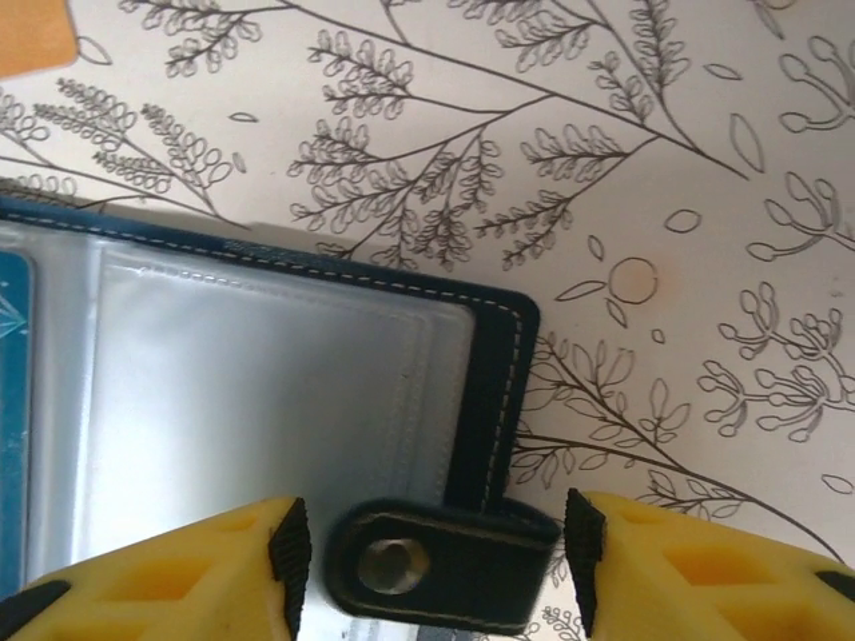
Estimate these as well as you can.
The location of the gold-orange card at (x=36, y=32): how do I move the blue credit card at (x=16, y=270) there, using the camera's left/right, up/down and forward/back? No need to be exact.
3mm right; 43mm up; 1mm forward
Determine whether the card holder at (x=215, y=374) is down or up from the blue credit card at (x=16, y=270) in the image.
Down
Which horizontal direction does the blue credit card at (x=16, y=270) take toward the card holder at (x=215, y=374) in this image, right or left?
Right
